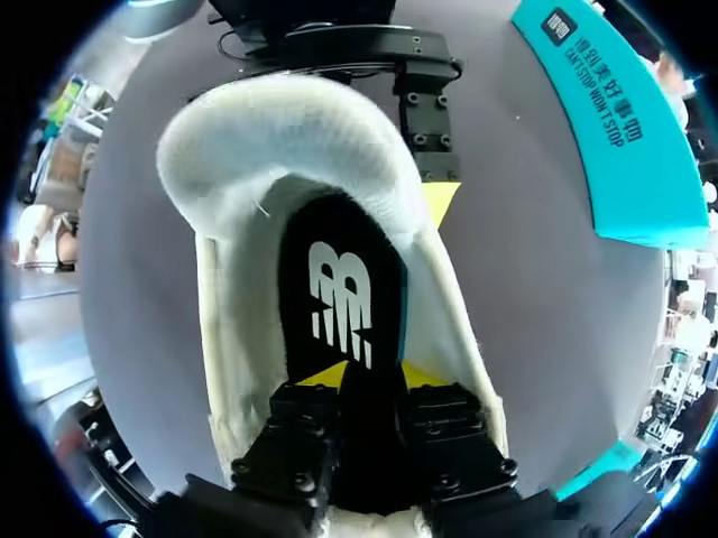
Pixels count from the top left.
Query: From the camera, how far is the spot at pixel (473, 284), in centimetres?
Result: 14.7 cm.
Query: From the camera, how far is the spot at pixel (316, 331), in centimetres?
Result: 11.1 cm.
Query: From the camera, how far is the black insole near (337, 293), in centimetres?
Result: 10.4 cm.
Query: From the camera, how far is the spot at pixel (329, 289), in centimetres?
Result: 10.5 cm.
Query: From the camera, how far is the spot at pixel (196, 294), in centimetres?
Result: 13.6 cm.
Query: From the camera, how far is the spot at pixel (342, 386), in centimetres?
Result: 8.7 cm.
